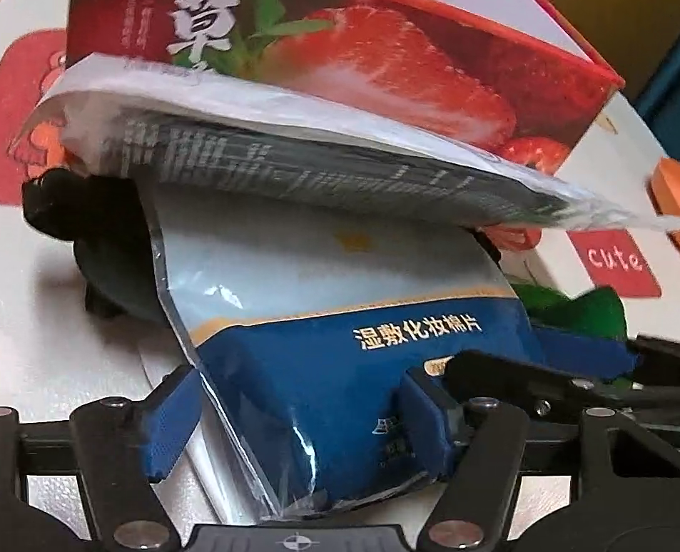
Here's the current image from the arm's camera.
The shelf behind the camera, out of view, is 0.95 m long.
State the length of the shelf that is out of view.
The shelf is 0.95 m long.
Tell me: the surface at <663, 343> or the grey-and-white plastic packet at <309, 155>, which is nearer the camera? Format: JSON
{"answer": "grey-and-white plastic packet at <309, 155>"}
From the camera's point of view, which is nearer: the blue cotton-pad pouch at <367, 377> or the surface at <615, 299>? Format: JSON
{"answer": "blue cotton-pad pouch at <367, 377>"}
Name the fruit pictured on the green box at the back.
Strawberries, but the box is red.
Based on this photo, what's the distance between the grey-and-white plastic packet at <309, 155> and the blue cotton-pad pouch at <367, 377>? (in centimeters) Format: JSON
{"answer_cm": 7.3}
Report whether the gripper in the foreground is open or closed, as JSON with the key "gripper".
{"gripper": "open"}
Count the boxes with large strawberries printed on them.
One.
